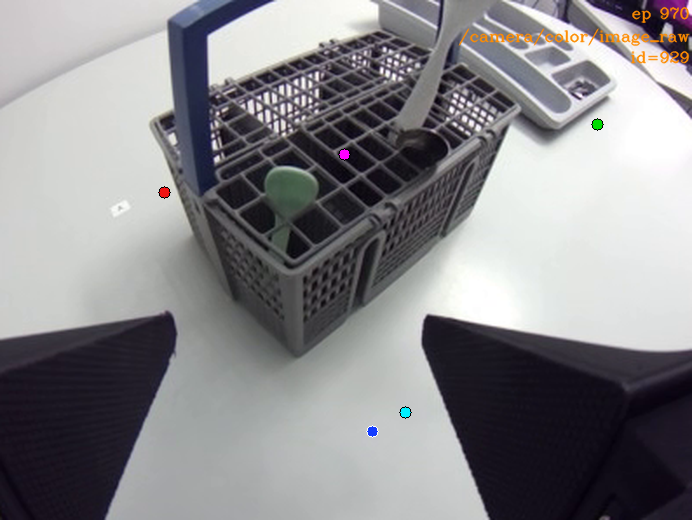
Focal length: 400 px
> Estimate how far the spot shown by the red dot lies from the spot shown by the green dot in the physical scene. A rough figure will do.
58cm
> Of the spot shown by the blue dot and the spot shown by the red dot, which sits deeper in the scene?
the spot shown by the red dot
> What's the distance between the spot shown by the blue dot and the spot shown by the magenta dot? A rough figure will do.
17cm
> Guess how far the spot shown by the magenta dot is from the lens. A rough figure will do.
21cm
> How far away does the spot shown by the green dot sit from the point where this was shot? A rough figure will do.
48cm
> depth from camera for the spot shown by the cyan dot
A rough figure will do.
25cm
